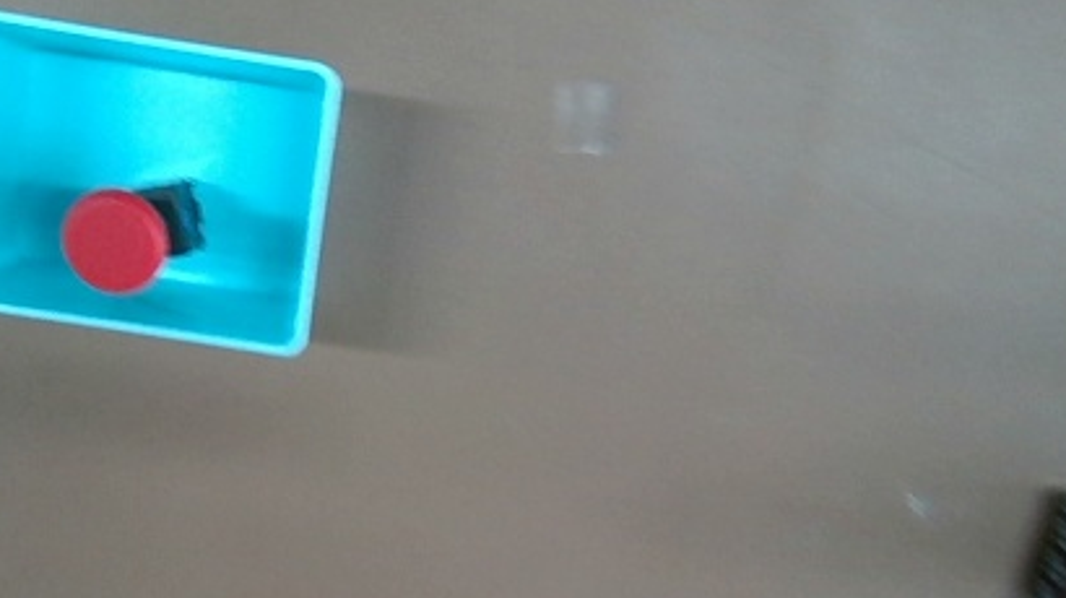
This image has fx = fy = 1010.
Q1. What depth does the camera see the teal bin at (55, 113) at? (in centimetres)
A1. 43.8 cm

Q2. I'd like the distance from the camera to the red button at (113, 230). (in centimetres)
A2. 37.4 cm

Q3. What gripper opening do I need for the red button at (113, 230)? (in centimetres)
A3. 3.9 cm

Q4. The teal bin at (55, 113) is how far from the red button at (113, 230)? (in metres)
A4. 0.100 m

